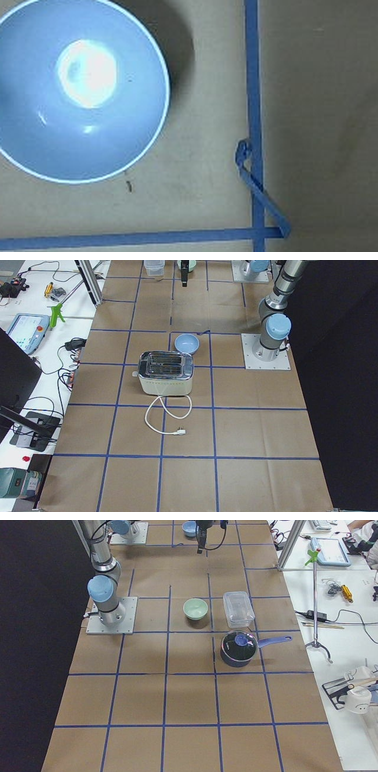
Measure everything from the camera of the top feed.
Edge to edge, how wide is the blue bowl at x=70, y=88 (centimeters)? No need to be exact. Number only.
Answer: 14
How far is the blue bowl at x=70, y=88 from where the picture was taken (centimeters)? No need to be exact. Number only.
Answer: 50
